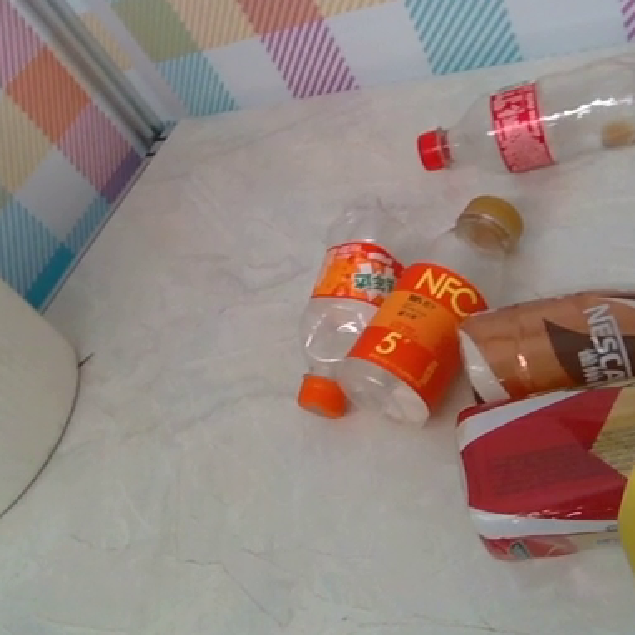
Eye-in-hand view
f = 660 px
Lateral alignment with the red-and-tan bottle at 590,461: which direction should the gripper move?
Right

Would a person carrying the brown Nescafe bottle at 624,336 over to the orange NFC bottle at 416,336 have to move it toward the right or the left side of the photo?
Left

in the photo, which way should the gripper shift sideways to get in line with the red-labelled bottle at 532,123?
Right

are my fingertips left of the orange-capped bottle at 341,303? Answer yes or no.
Yes

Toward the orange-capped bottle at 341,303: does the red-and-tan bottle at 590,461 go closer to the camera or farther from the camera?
Farther

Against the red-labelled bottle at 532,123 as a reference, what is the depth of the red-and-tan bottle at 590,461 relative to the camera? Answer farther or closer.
Closer

